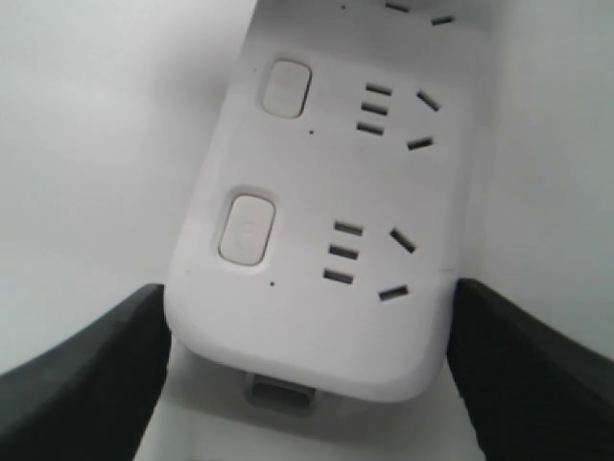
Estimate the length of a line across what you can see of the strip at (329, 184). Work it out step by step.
Real size ≈ 6.5 cm
Endpoints: (204, 164), (463, 207)
Apparent size = √((463 − 204)² + (207 − 164)²) = 263 px
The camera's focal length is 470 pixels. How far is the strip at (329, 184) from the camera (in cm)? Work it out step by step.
Depth = focal length × real size / apparent size = 470 × 6.5 / 263 = 11.6 cm
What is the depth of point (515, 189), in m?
0.157
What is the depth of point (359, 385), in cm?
10.3
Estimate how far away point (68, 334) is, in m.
0.133
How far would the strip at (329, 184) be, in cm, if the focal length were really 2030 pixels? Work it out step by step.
Depth = focal length × real size / apparent size = 2030 × 6.5 / 263 = 50.2 cm
